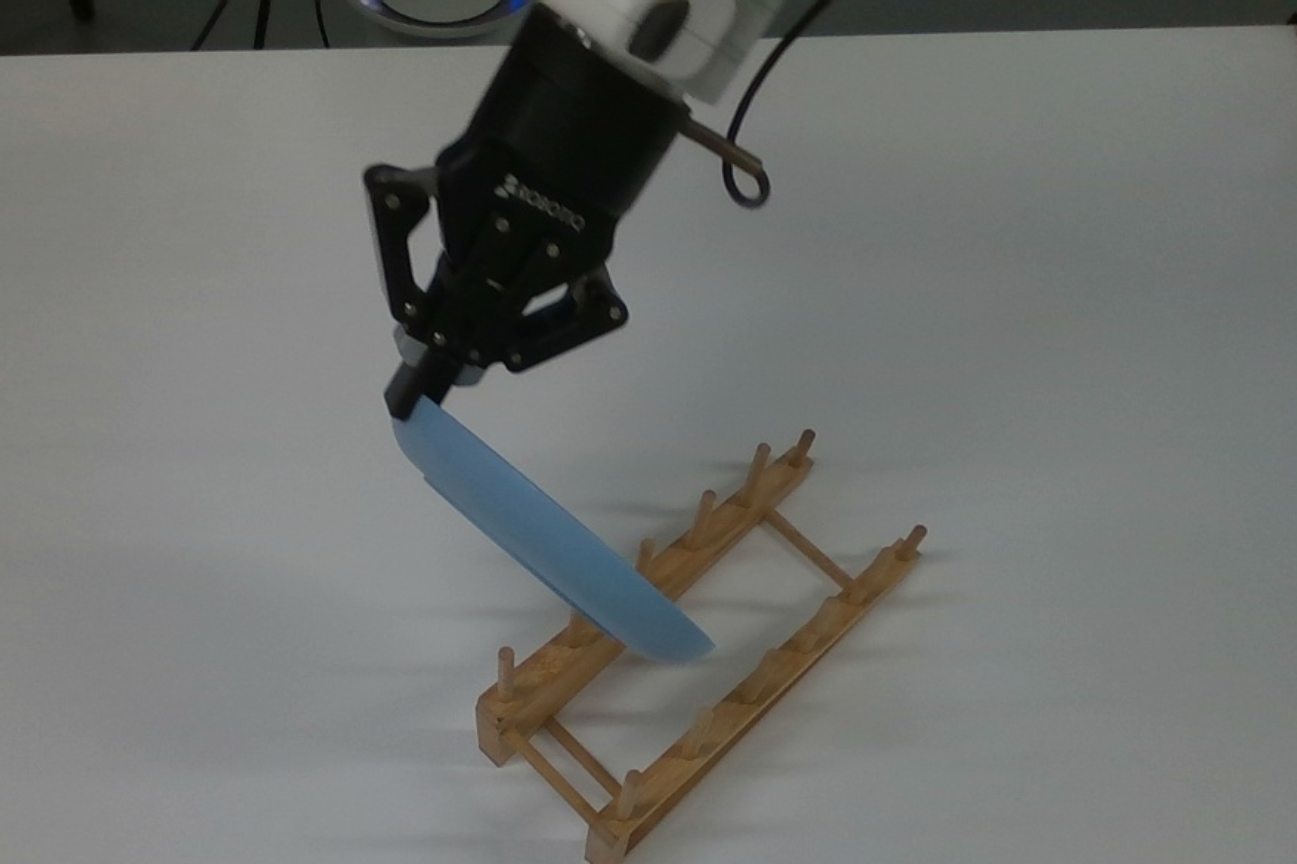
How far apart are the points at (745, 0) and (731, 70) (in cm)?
3.0
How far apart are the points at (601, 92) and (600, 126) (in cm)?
1.3
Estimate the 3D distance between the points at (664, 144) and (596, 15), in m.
0.088
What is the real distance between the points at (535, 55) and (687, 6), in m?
0.067
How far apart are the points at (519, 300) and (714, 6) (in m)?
0.141
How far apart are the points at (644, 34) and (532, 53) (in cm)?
6.4
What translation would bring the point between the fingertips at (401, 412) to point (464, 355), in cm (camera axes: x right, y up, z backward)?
3.0, 2.3, 2.2
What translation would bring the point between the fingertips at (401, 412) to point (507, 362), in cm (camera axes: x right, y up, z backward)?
4.8, 2.0, 1.4
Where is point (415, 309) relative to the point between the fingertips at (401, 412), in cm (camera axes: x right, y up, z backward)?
1.1, 3.9, 4.0
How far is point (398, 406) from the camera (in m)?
0.572
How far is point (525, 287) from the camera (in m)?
0.546
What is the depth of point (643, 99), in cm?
49.4
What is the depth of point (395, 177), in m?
0.520
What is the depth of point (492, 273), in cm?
54.6
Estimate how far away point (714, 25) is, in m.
0.473
